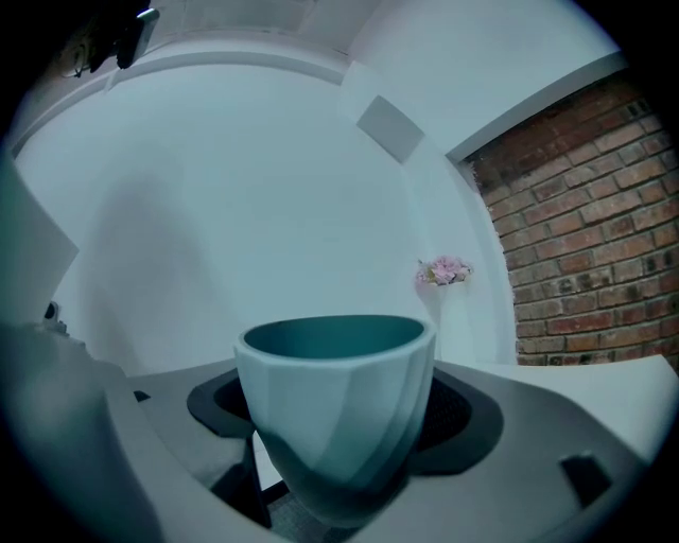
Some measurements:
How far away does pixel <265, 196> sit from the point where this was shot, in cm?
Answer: 27.3
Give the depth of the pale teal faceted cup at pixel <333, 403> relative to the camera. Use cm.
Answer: 4.6
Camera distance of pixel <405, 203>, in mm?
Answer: 455
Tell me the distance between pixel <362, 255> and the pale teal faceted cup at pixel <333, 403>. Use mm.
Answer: 310
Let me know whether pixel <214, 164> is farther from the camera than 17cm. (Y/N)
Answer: Y
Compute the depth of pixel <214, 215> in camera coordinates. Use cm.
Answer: 22.7
